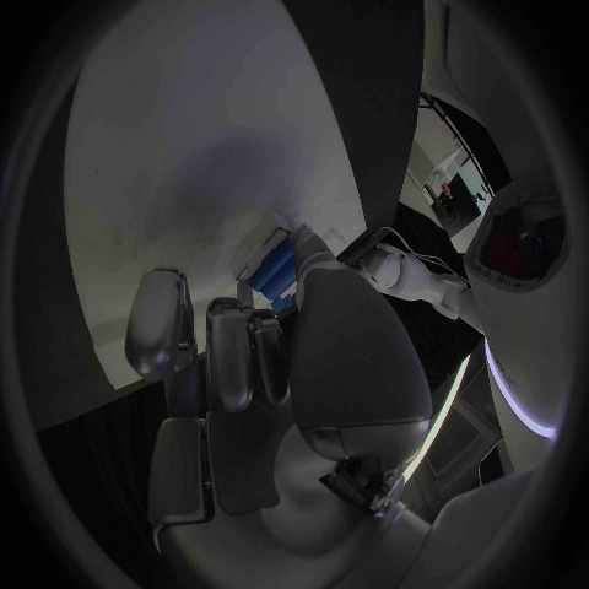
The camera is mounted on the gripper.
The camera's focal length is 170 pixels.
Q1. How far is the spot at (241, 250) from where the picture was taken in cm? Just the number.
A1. 12.1

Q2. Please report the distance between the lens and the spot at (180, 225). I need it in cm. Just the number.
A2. 7.1

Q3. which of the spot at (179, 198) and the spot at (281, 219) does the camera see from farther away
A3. spot at (281, 219)

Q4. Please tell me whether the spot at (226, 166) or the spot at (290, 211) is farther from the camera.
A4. spot at (290, 211)

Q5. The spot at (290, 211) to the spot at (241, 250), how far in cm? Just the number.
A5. 4.4

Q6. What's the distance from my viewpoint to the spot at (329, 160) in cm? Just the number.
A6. 9.7

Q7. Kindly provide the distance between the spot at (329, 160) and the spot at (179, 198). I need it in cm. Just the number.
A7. 9.3

